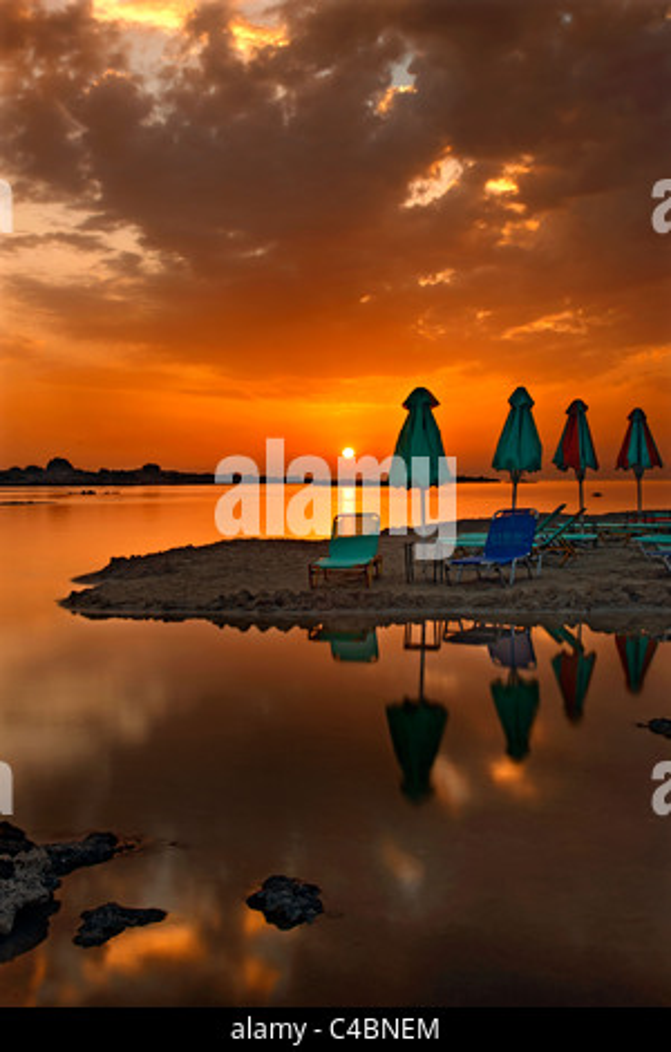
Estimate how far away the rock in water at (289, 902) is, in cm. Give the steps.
Edge pixels: (246, 902), (323, 902)
True size ≈ 33.6 cm
Apparent size = 323 - 246 = 77 px
Focal length ≈ 840 px
Distance from the camera = focal length · true size / apparent size = 840 · 33.6 / 77 = 366.5 cm
